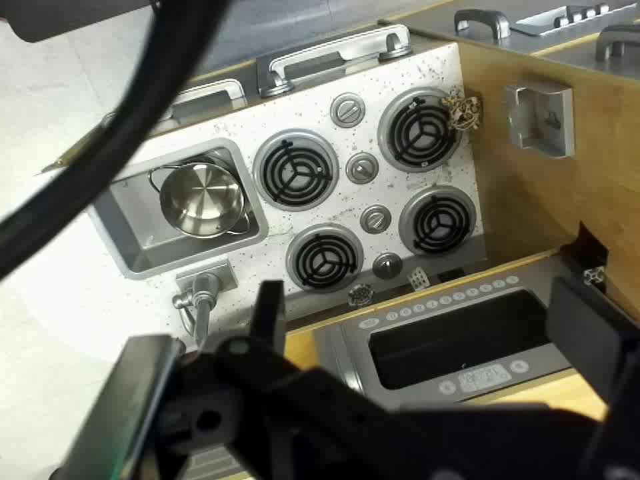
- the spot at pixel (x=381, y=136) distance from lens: 74cm
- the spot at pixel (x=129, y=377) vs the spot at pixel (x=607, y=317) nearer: The spot at pixel (x=129, y=377)
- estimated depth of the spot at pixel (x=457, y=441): 9cm
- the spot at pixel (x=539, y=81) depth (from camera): 51cm
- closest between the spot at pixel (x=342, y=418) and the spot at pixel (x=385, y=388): The spot at pixel (x=342, y=418)
